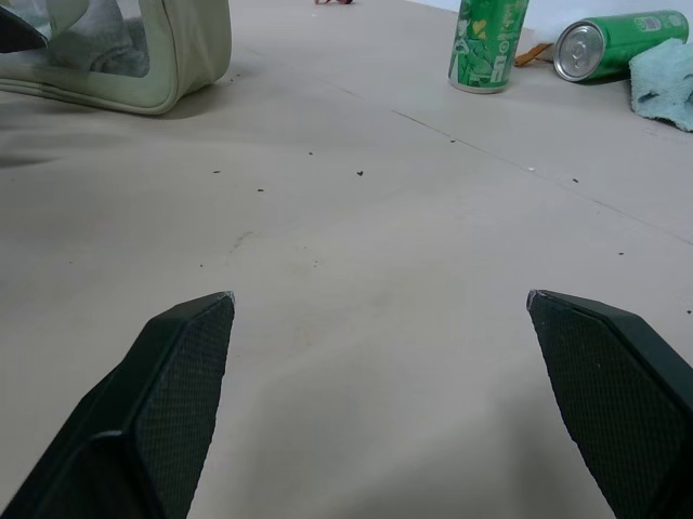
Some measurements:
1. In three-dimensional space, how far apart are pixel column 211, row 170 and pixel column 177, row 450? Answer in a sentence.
As the crow flies, pixel column 211, row 170 to pixel column 177, row 450 is 21.8 centimeters.
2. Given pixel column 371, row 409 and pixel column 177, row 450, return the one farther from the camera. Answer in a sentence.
Of pixel column 371, row 409 and pixel column 177, row 450, the camera is farther from pixel column 371, row 409.
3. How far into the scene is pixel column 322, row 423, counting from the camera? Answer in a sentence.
Looking through the camera, pixel column 322, row 423 is about 13.1 centimeters away.
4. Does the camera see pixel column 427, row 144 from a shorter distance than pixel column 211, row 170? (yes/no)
no
